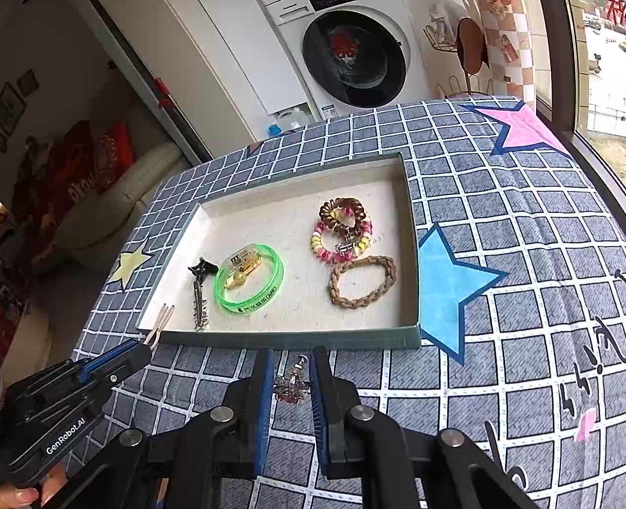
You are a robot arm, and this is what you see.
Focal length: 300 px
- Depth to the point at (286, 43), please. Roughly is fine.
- roughly 45 in
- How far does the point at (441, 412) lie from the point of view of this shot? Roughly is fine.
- roughly 7 in
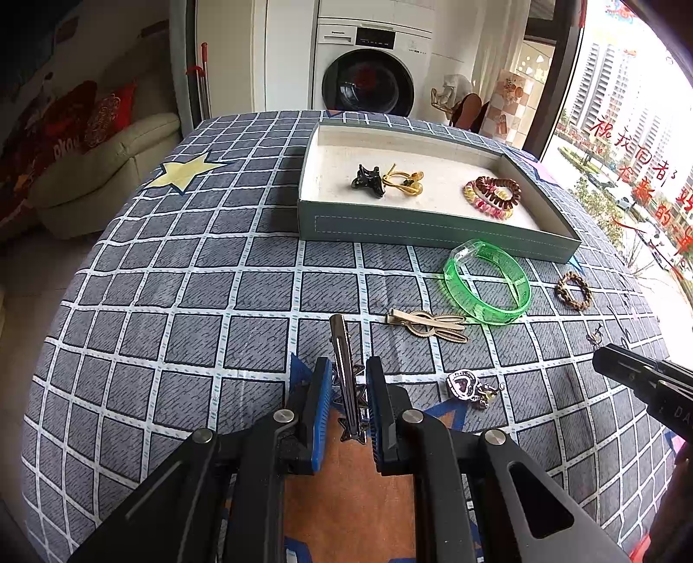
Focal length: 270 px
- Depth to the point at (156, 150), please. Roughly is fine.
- roughly 31 in
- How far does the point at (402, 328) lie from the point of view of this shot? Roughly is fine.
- roughly 6 in
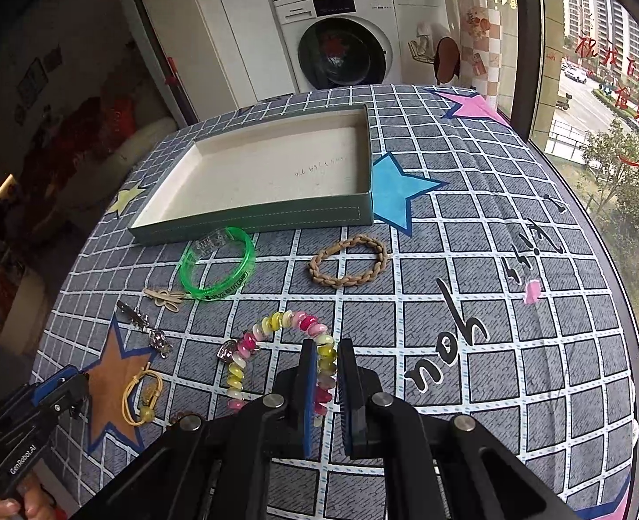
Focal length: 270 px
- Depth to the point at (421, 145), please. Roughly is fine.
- roughly 12 in
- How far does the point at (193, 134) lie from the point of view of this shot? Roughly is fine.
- roughly 21 in
